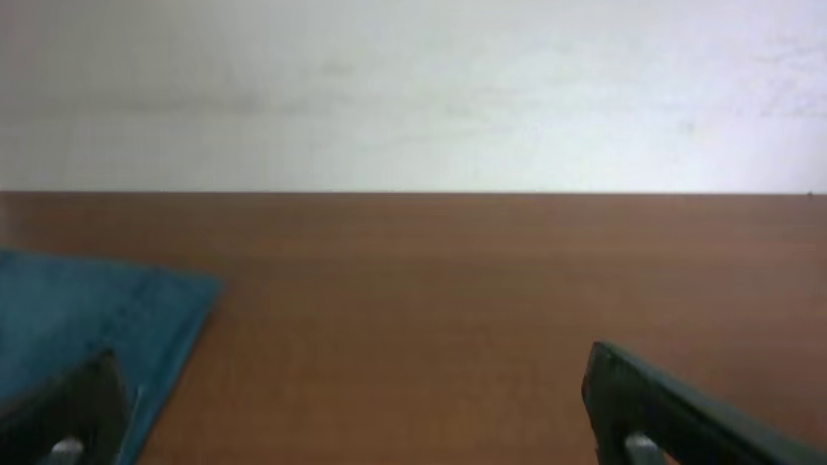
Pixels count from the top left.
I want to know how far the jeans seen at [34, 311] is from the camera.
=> 15.4 in
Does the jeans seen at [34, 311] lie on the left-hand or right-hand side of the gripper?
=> Left
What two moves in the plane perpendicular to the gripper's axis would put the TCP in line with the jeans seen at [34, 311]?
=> 10.5 in left / 7.2 in down
